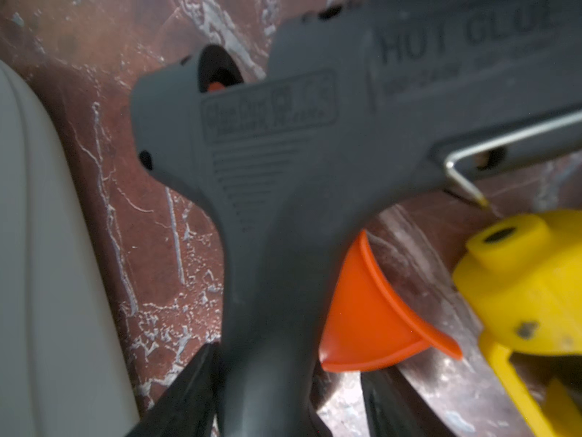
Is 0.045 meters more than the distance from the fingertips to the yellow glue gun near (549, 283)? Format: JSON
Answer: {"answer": false}
